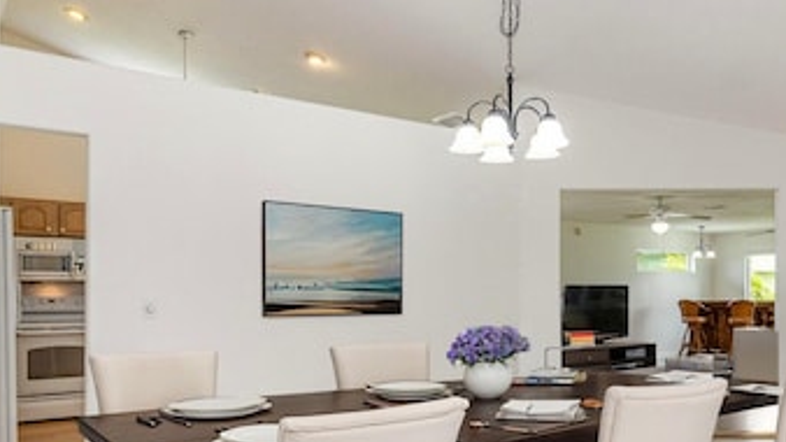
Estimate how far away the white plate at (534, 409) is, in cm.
227.9
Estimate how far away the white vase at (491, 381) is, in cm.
260.7
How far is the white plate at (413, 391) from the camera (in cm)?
263.1
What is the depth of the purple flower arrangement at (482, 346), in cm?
259.2
